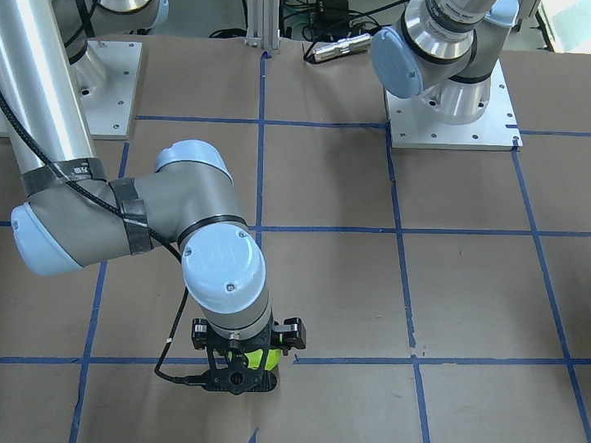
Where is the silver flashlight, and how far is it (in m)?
(341, 47), 1.182 m
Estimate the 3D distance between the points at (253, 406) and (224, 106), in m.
0.595
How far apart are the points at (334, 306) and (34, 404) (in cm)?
46.0
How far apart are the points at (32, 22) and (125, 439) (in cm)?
52.9
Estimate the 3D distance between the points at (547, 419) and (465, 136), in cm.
54.0
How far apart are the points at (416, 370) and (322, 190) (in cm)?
36.5
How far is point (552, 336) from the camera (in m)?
0.899
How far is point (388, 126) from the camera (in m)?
1.093
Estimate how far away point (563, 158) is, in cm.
108.8
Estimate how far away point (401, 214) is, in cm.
99.9
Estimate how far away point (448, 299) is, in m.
0.922
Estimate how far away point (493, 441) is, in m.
0.810
